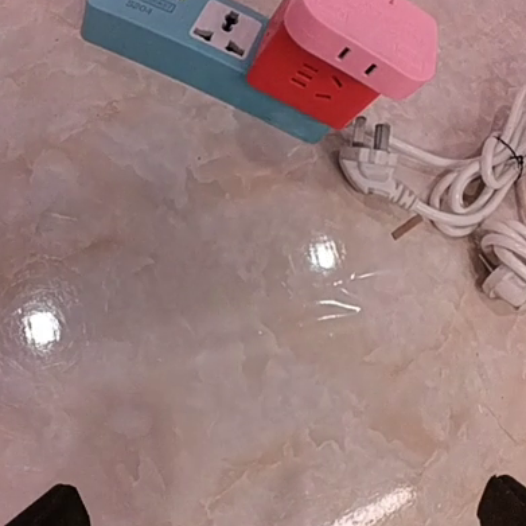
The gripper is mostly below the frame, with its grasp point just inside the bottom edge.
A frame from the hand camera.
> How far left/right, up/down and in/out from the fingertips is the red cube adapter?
Right 26 millimetres / up 95 millimetres / forward 123 millimetres
